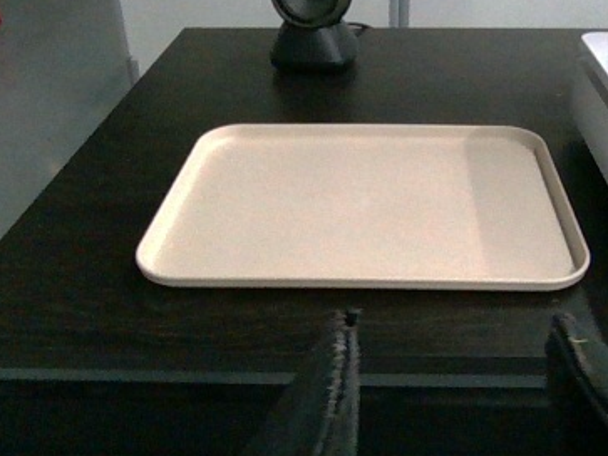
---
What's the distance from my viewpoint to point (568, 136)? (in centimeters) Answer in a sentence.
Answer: That's 58.3 cm.
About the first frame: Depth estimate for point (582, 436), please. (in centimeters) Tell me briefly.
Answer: 8.3 cm.
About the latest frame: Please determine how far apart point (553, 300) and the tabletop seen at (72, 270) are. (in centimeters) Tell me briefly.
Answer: Straight line: 31.8 cm.
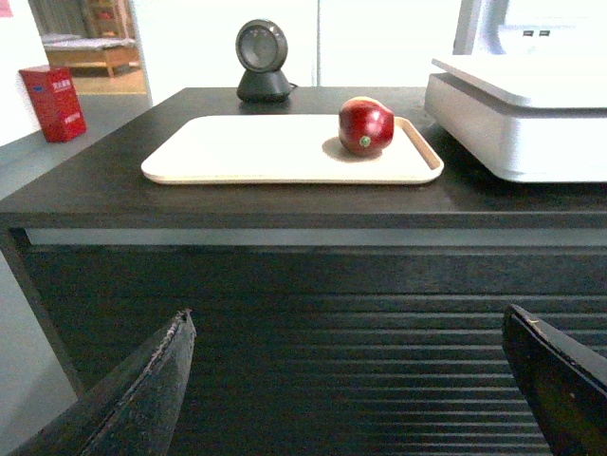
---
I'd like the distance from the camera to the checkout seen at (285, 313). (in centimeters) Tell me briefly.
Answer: Approximately 36.4 cm.
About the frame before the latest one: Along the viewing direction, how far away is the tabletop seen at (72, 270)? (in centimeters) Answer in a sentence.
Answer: The tabletop seen at (72, 270) sits about 47.9 cm away.
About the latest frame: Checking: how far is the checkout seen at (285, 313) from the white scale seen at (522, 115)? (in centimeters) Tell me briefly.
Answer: 26.7 cm
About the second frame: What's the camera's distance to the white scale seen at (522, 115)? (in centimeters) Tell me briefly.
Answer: Looks like 31.0 cm.
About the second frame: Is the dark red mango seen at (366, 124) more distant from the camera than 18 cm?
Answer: yes
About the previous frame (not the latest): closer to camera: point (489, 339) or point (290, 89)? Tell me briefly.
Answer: Point (489, 339), it seems.
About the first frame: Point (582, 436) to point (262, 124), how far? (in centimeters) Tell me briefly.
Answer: roughly 55.1 cm
